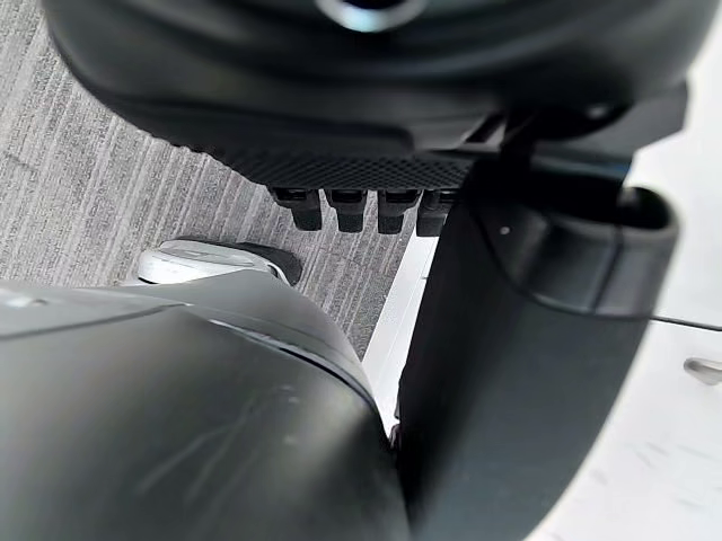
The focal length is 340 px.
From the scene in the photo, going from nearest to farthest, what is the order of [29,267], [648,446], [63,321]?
[63,321]
[648,446]
[29,267]

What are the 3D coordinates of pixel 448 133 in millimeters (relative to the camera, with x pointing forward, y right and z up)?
(52, 11, 24)

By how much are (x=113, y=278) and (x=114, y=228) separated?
0.070m

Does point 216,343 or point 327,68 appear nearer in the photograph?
point 327,68

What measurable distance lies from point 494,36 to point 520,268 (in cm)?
2.7

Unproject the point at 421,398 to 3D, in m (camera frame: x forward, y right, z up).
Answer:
(0.057, 0.007, -0.019)

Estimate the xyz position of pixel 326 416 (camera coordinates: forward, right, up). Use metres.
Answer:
(0.065, -0.010, -0.025)

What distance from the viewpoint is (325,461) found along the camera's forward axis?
0.057 meters

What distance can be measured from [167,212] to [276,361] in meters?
0.510

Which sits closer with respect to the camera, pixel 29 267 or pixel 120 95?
pixel 120 95

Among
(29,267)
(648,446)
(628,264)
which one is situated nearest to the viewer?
(628,264)

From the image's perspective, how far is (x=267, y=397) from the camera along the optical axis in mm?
61

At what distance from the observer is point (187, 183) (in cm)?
48.2

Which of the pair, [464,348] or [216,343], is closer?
[464,348]

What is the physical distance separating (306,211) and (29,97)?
0.540 metres

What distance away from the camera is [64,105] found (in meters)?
0.425

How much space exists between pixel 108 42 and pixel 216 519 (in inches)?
2.37

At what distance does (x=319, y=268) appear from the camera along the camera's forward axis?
56.1 cm

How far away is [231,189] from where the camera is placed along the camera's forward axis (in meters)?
0.503

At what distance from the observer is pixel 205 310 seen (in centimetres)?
8.7

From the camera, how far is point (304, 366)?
0.073 metres

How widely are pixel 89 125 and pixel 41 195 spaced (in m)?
0.111

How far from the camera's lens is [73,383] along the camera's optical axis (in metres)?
0.050
